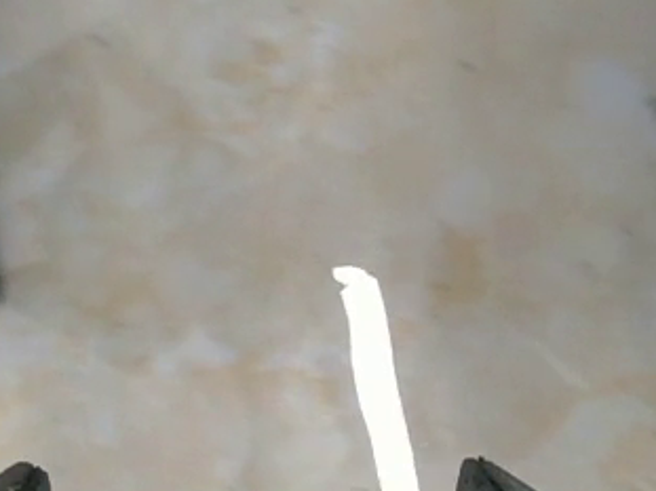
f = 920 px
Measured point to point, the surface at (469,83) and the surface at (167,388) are 5.1 inches apart.
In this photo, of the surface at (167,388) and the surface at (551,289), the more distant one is the surface at (167,388).
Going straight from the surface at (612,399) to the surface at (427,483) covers 2.1 inches.
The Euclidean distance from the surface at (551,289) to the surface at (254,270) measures 3.3 inches.
